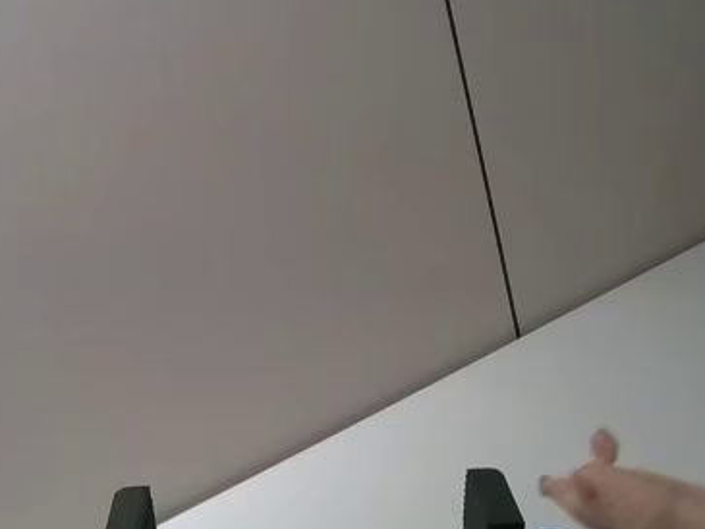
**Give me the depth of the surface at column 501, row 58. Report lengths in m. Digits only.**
0.642

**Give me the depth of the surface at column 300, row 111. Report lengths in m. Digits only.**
0.566

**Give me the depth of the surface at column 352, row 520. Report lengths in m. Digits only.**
0.527

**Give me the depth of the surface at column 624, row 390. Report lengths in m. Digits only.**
0.590

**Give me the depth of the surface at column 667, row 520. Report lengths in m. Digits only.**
0.239

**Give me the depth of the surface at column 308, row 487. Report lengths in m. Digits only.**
0.570

